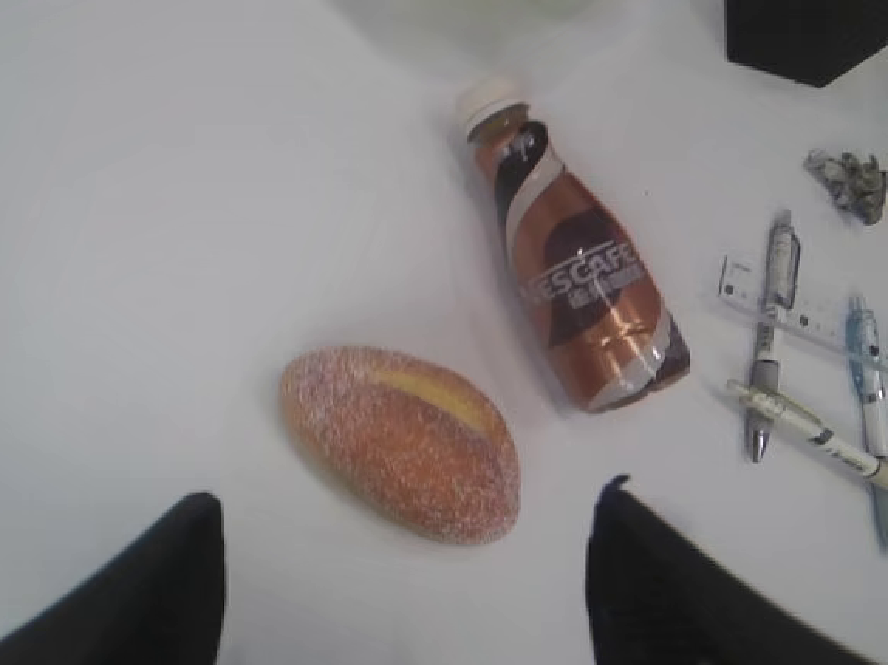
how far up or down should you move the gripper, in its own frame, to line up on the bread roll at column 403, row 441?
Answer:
down by 0.061 m
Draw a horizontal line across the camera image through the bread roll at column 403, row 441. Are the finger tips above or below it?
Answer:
below
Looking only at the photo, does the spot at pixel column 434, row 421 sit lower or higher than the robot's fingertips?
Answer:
higher
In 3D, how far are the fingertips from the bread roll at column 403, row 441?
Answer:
around 0.161 m
